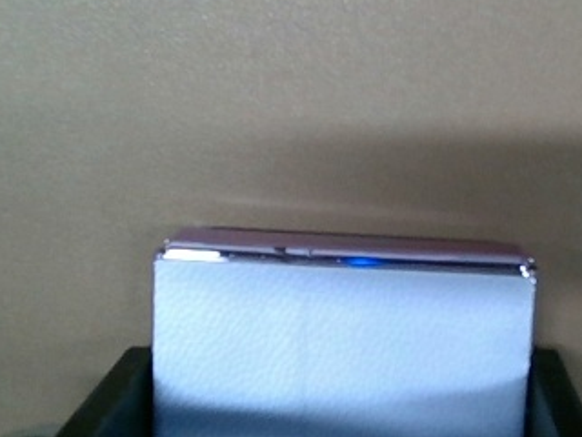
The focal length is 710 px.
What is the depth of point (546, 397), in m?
0.130
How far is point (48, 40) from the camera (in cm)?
15.2
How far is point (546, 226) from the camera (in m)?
0.149
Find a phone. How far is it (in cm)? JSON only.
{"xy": [341, 376], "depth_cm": 13.7}
